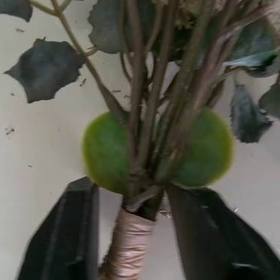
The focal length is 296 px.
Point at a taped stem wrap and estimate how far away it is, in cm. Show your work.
Pixel: (126, 252)
Edge pixels: (109, 250), (144, 260)
Apparent size = sqrt((144 - 109)^2 + (260 - 250)^2) = 36 px
Actual size: about 1.2 cm
Depth = focal length * actual size / apparent size = 296 * 1.2 / 36 = 9.9 cm
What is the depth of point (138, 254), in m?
0.095
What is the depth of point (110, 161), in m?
0.091
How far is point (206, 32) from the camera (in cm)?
7.8
